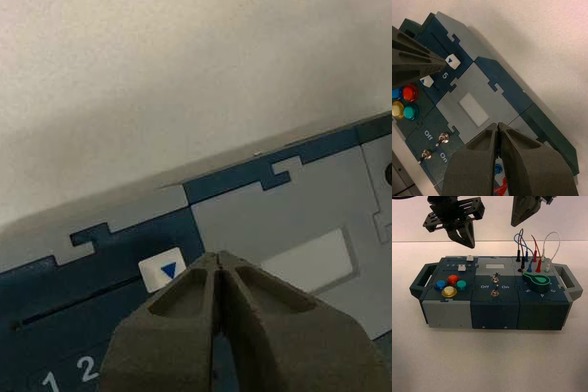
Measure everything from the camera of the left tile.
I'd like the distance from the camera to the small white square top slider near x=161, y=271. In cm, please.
The camera is 16.9 centimetres from the small white square top slider near x=161, y=271.

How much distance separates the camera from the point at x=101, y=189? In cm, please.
I'd estimate 25.8 centimetres.

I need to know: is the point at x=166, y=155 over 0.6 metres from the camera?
no

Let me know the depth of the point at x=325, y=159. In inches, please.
8.2 inches or so.

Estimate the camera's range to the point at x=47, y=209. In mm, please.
About 248 millimetres.

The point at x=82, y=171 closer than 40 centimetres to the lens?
yes

